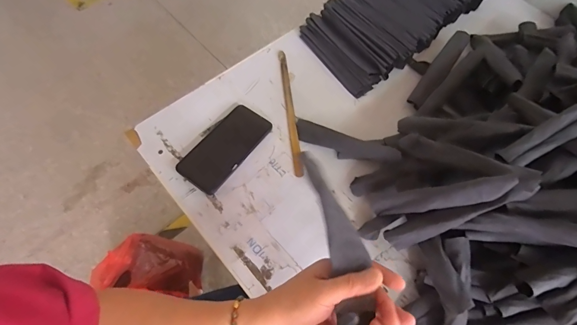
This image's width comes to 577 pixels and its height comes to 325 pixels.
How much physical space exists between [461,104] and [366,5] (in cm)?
26.5

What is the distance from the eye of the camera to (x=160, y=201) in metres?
1.330

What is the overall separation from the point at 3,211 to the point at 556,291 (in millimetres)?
1754

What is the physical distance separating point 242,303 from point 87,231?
1.206 m

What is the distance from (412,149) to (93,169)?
1.321 m

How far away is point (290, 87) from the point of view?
0.630 meters

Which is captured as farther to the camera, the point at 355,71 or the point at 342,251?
the point at 355,71

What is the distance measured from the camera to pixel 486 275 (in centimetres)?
42.1

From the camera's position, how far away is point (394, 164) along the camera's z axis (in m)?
0.507

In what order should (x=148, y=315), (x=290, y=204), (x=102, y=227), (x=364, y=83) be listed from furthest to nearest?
(x=102, y=227) → (x=364, y=83) → (x=290, y=204) → (x=148, y=315)

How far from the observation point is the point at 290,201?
0.532 meters

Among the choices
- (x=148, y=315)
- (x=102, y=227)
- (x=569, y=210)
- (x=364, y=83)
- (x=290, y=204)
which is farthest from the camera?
(x=102, y=227)

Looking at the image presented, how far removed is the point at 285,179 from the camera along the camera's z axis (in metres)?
0.552

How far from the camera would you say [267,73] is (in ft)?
2.116

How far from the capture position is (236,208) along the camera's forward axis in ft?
1.716

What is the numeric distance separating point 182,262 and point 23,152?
0.826 meters

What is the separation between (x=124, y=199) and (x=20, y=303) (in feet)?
3.556

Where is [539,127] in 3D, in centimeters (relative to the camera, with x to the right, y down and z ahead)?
(31.0, -4.3, 41.0)

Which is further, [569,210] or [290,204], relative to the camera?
[290,204]

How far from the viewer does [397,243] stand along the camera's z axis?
1.472 feet

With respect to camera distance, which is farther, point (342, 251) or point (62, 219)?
point (62, 219)

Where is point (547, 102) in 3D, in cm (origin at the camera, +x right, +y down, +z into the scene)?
(38.3, -8.9, 49.2)

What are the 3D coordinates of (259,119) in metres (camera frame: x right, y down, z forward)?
(-0.051, -0.076, 0.586)
